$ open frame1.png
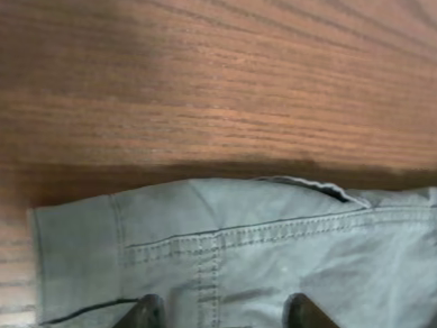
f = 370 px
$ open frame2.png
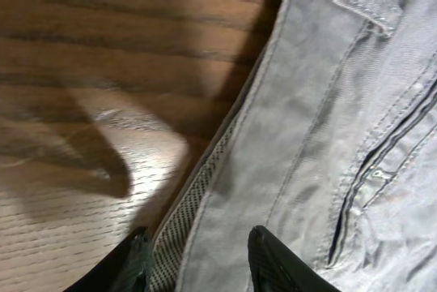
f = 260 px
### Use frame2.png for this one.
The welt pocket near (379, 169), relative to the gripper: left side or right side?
right

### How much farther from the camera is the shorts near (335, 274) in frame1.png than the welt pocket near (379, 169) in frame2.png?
0.072 meters

